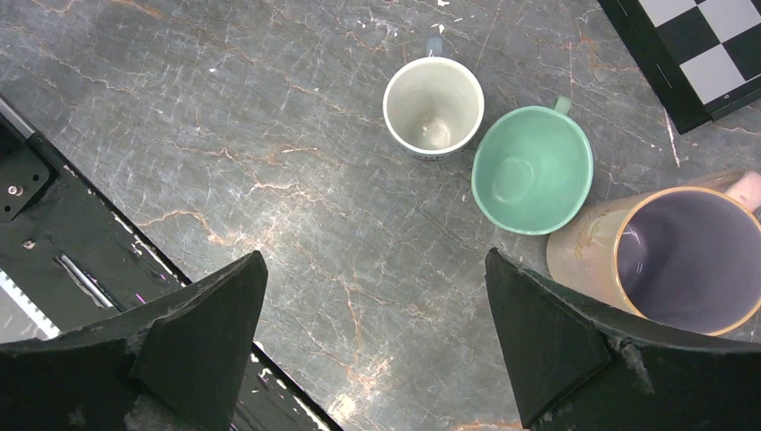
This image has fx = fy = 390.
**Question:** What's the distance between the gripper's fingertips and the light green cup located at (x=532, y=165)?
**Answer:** About 23.7 centimeters

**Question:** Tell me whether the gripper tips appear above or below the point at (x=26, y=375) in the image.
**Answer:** Above

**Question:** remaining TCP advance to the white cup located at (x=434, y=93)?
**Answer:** About 18.4 centimeters

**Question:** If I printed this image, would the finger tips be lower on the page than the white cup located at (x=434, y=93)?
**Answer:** Yes

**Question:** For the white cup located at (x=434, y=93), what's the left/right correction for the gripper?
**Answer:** Right: 4.5 centimeters

